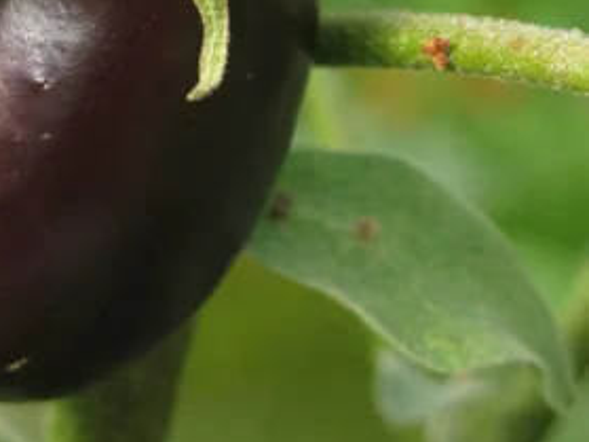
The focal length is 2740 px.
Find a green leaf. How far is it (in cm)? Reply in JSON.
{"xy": [410, 265], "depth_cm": 41.9}
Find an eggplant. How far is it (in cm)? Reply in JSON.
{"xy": [79, 104], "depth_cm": 37.0}
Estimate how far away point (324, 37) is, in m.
0.395
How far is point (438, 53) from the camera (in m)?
0.379
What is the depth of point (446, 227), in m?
0.423
